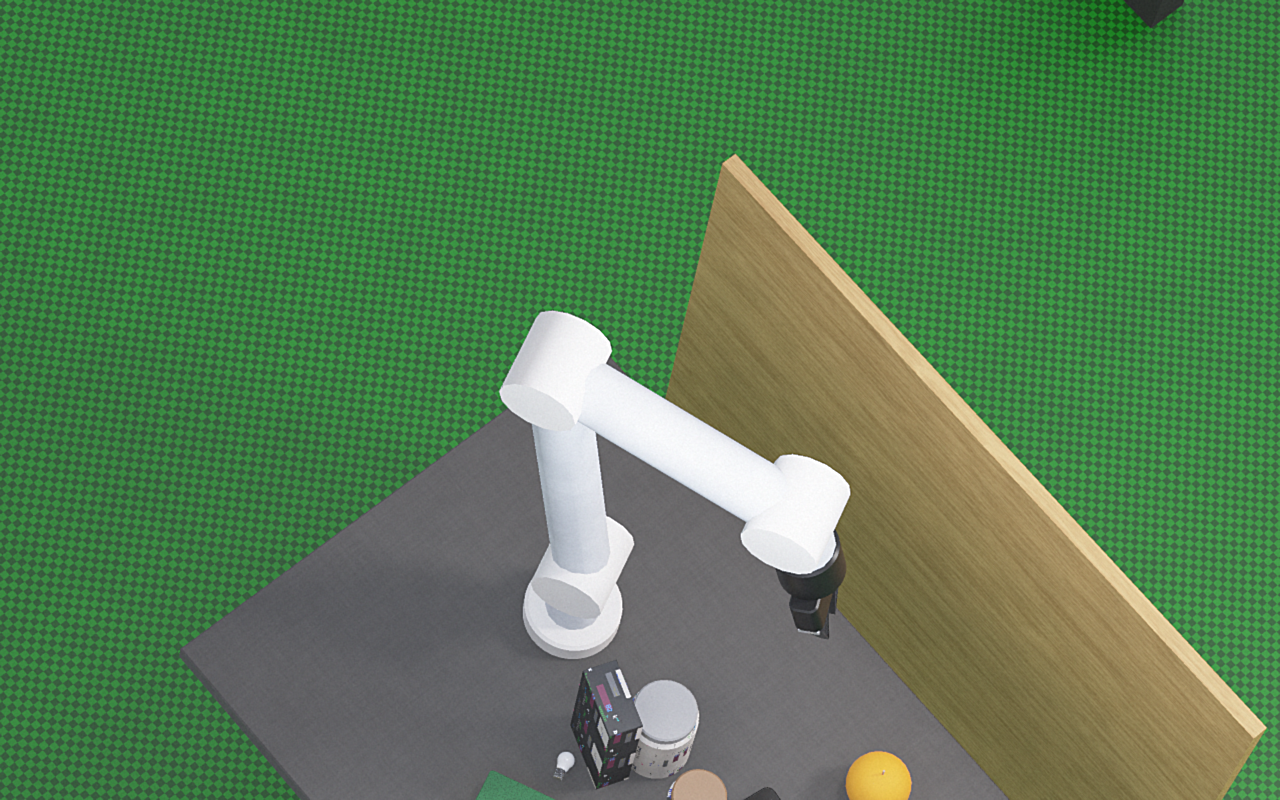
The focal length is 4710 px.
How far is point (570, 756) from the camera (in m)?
5.379
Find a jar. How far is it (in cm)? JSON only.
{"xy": [664, 728], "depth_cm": 529.2}
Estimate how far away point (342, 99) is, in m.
6.663
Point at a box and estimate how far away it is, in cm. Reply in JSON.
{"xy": [606, 724], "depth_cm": 523.0}
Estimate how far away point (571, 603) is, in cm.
531.5
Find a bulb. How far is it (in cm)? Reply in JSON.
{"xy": [563, 765], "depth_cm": 537.6}
